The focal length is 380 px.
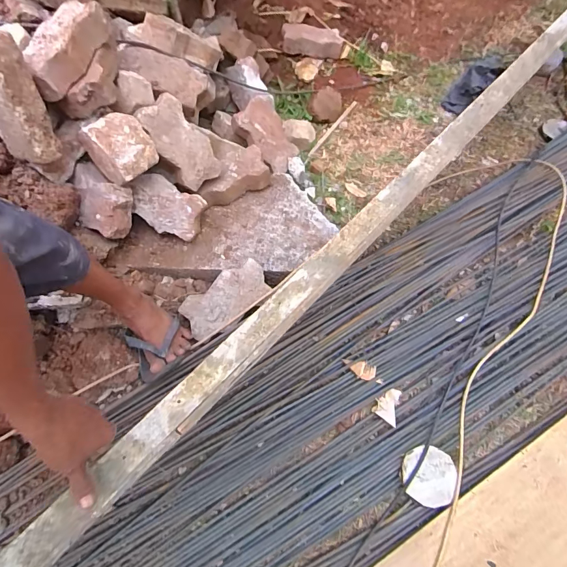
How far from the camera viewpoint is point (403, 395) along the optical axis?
2.705ft

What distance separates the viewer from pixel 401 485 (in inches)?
29.44

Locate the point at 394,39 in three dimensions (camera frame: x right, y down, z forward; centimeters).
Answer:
(39.9, -87.6, 136.4)

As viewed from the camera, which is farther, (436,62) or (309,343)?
(436,62)

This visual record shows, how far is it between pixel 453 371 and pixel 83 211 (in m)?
0.89

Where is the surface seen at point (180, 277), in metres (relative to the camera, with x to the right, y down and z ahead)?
(-0.252, -0.015, 0.932)

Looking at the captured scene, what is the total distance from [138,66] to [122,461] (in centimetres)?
85.3

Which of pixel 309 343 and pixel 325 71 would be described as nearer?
pixel 309 343

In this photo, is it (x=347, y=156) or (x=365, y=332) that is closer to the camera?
(x=365, y=332)

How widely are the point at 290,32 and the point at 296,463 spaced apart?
1.34m

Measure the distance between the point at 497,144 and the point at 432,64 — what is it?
0.39 metres

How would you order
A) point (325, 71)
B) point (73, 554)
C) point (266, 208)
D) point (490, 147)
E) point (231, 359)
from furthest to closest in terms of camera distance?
point (325, 71) → point (490, 147) → point (266, 208) → point (73, 554) → point (231, 359)

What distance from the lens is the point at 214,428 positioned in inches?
30.51

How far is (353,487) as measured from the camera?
0.74 meters

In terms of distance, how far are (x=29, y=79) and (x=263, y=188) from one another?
0.54 meters

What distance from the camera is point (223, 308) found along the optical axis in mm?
843

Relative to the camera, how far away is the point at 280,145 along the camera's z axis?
107.9cm

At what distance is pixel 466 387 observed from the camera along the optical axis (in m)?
0.82

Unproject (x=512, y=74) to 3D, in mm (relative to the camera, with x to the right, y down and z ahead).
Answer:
(471, -429, 781)

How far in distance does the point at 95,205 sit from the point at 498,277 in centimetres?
95.7

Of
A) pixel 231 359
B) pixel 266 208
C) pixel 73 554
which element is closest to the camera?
pixel 231 359

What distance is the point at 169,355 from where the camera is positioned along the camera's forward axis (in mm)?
806

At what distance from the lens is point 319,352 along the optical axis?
2.795 ft
